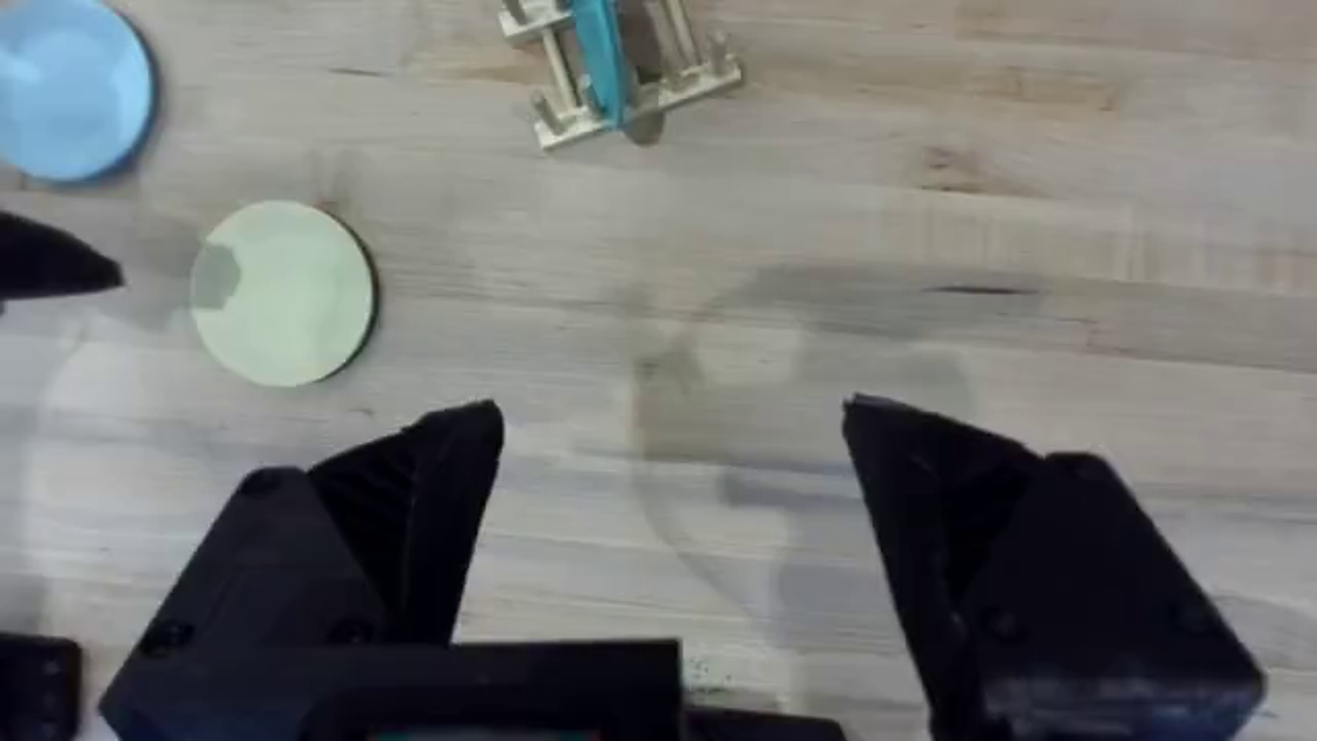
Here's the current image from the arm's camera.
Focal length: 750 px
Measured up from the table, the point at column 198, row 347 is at 0 cm.
